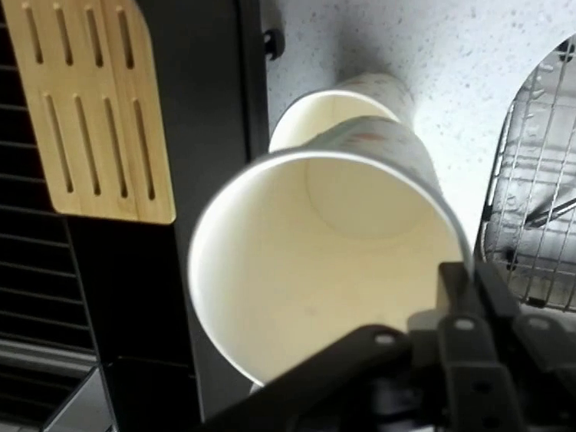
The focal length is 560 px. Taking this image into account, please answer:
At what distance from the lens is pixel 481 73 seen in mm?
379

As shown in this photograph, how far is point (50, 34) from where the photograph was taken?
247 mm

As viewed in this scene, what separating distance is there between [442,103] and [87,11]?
246 millimetres

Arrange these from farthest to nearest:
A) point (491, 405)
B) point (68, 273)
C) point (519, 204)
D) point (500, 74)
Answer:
point (519, 204)
point (68, 273)
point (500, 74)
point (491, 405)

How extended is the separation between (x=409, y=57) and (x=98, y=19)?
0.726 feet

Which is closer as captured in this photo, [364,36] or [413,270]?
[413,270]

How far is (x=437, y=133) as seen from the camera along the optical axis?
16.00 inches

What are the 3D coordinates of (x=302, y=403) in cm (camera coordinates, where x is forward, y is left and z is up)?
(9.8, -0.3, -3.3)

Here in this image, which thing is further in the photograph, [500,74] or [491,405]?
[500,74]

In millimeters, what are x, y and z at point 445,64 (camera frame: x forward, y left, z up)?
(384, -109, 105)

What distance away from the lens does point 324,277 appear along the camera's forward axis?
8.99 inches

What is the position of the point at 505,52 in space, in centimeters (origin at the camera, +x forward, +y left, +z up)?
(36.8, -14.7, 11.0)

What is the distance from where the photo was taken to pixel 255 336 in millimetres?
187

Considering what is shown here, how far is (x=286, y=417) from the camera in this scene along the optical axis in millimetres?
95

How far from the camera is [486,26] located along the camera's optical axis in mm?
365

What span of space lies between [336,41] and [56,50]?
0.206 meters

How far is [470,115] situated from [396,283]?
218mm

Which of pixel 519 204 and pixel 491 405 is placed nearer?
pixel 491 405

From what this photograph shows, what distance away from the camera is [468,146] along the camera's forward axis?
403 millimetres

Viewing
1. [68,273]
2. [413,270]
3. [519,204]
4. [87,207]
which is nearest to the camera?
[413,270]

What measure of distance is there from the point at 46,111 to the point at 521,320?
0.221m

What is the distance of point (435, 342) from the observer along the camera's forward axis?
12.3cm

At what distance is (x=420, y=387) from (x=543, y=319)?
1.29 inches
